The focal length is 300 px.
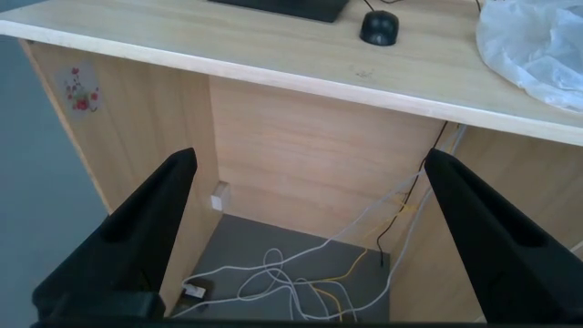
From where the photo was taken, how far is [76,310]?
2.42 inches

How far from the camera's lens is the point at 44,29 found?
1.143 ft

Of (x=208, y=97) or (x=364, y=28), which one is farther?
(x=208, y=97)

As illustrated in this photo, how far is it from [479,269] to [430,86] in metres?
0.27

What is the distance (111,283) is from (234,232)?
1155 millimetres

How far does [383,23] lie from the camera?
389 mm

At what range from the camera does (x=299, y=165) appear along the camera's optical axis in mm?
980

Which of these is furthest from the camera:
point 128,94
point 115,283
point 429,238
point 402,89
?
point 429,238

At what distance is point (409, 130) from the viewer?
31.64 inches

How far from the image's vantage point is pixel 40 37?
35.6 cm

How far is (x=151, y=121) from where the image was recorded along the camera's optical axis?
687 mm

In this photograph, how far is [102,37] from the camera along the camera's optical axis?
0.34 meters

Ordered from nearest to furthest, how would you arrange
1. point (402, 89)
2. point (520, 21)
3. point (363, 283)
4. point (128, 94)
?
1. point (402, 89)
2. point (520, 21)
3. point (128, 94)
4. point (363, 283)

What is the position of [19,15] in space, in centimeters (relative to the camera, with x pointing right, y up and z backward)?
(-33.3, 19.6, -36.9)

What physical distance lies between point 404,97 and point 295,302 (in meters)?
0.91

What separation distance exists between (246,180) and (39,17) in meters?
0.77

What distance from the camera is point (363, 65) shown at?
341mm

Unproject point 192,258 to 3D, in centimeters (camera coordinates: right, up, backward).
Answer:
(-33.6, -31.2, -106.6)

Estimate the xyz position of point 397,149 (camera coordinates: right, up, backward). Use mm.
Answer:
(325, 63, -856)

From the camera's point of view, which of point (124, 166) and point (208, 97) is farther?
point (208, 97)

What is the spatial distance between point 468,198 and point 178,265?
103.5 cm

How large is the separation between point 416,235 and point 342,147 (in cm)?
36.9
